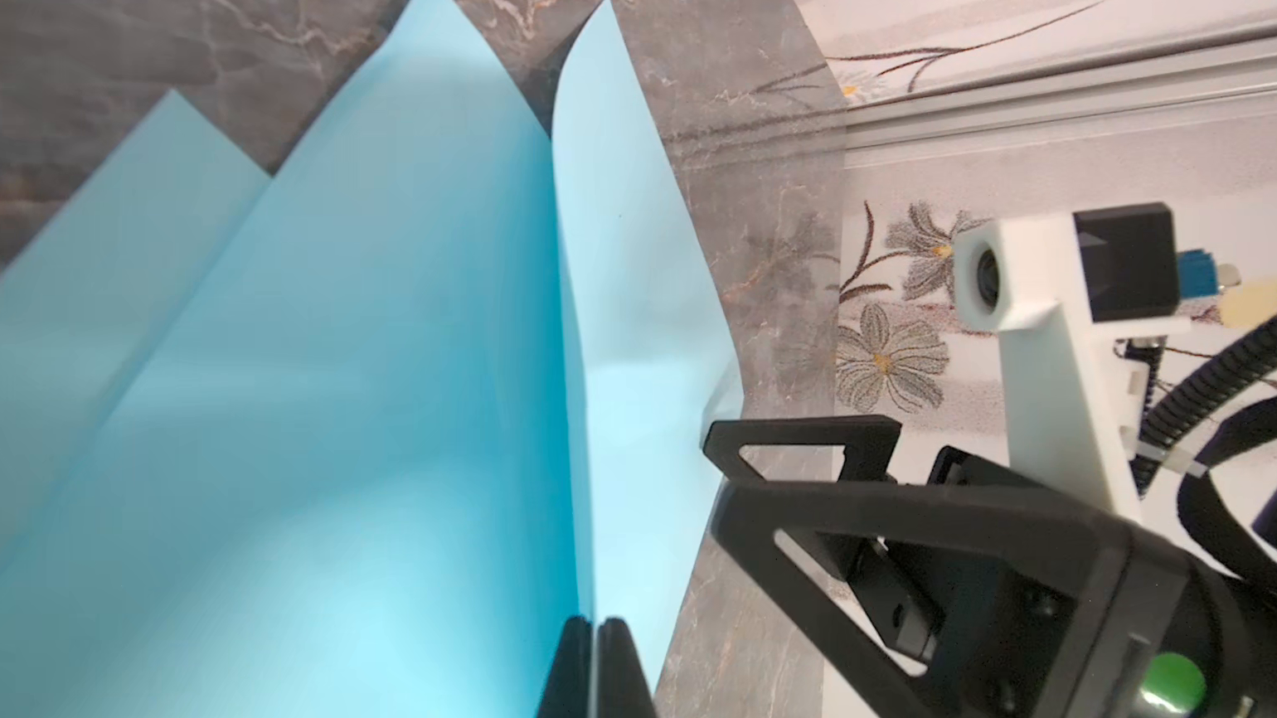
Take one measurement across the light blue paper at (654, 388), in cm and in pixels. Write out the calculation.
Physical size ≈ 20.1 cm
Endpoints: (636, 76), (669, 642)
Size in pixels = √((669 - 636)² + (642 - 76)²) = 567 px
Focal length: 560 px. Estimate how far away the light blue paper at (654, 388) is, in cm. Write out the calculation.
Depth = focal length · physical size / size in pixels = 560 · 20.1 / 567 = 19.9 cm
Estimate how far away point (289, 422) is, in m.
0.093
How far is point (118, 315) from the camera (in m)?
0.075
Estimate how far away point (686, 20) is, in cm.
21.8
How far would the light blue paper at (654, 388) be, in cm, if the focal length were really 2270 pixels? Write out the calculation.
Depth = focal length · physical size / size in pixels = 2270 · 20.1 / 567 = 80.5 cm
